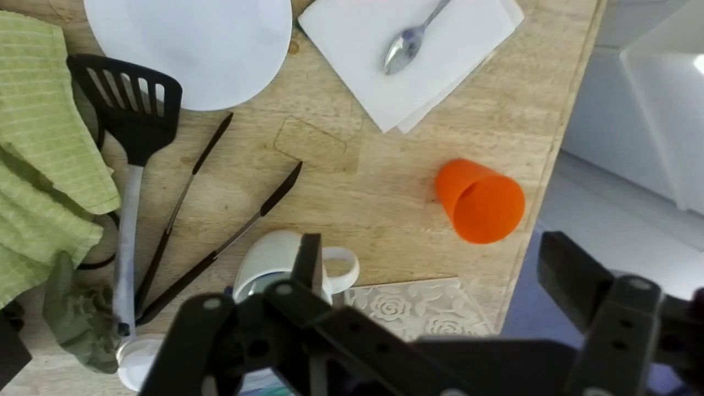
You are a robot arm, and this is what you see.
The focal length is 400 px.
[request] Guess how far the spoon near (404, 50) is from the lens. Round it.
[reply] About 39 cm.
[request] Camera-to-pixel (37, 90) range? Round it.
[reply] About 35 cm.
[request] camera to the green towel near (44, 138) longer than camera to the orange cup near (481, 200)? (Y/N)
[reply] N.
